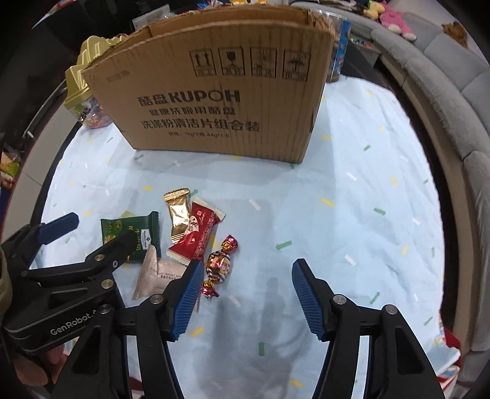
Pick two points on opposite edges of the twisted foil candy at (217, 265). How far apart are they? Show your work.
Physical size ≈ 2.2 cm
Opposite edges: (206, 262), (230, 270)
Size in pixels = √((230 − 206)² + (270 − 262)²) = 25 px
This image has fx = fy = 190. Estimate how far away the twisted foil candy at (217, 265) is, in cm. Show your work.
Depth = focal length × physical size / size in pixels = 190 × 2.2 / 25 = 16.7 cm
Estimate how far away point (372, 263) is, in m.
0.158
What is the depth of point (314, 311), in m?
0.078
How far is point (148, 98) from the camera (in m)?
0.137
